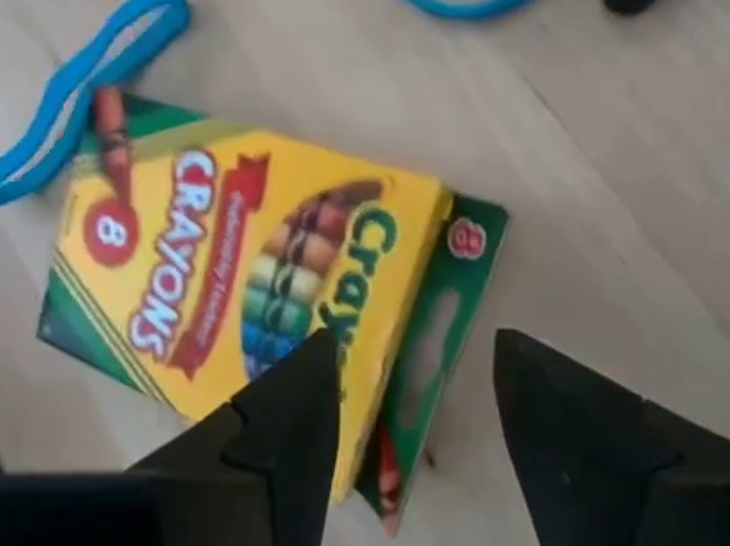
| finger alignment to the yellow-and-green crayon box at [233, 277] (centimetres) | left by 4 / up by 1 |
